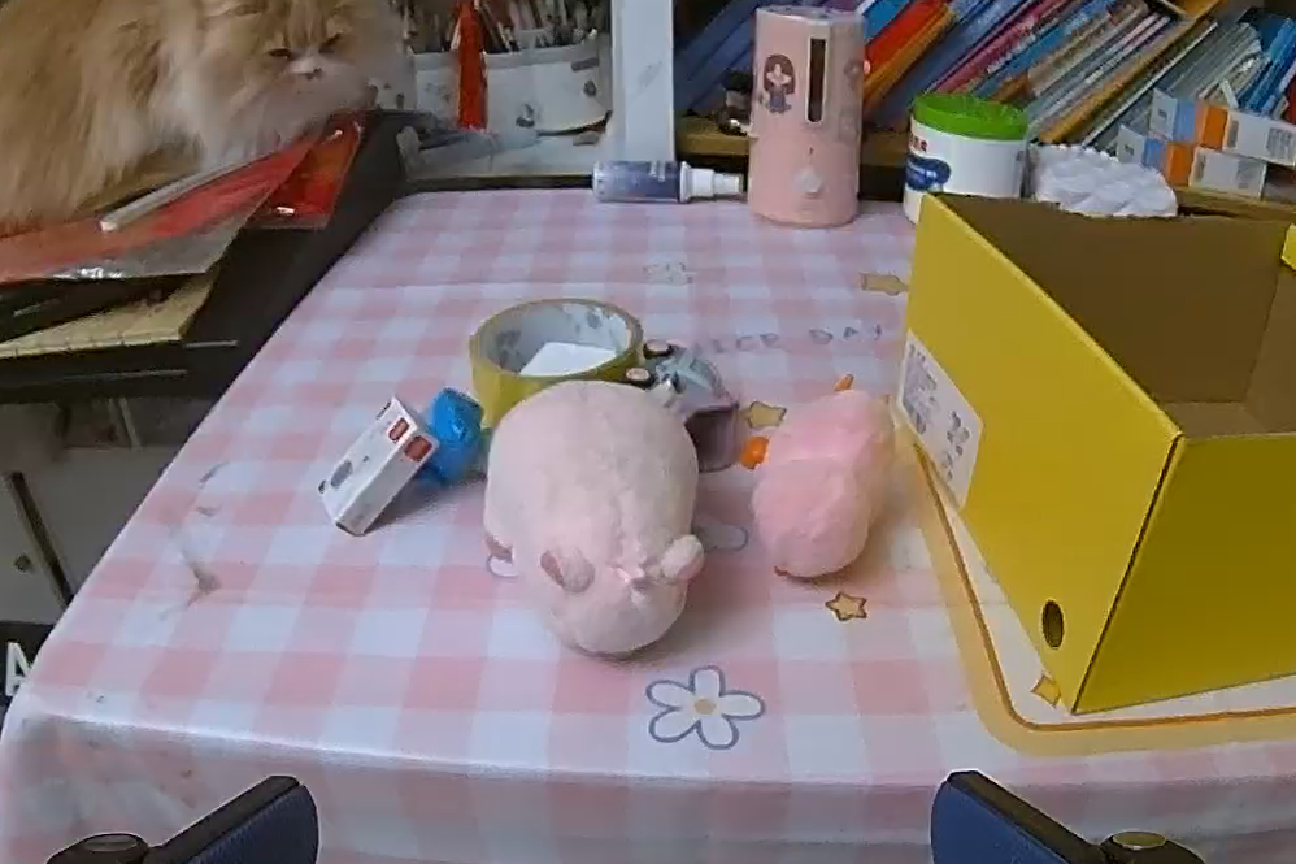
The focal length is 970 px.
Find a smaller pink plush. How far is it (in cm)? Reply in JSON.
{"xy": [827, 480], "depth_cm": 35.5}
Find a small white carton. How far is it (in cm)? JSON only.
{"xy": [379, 467], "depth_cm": 39.8}
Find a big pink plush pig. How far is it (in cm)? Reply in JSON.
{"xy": [600, 519], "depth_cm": 31.8}
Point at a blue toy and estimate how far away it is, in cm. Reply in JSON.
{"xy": [455, 430], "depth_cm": 40.8}
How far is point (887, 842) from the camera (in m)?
0.316
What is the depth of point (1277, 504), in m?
0.269
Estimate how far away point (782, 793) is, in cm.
30.7
